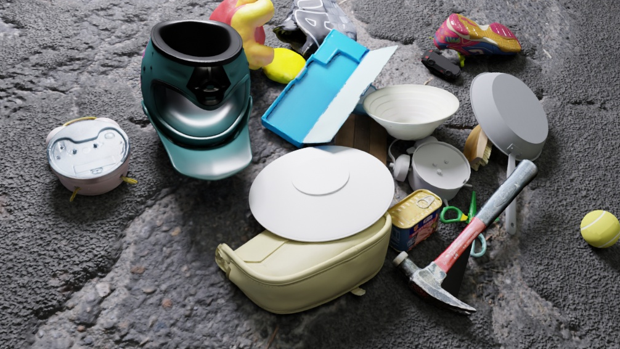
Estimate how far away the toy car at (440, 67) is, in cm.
122.3
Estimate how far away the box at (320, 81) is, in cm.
104.3
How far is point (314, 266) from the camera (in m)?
0.805
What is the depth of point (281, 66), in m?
1.105
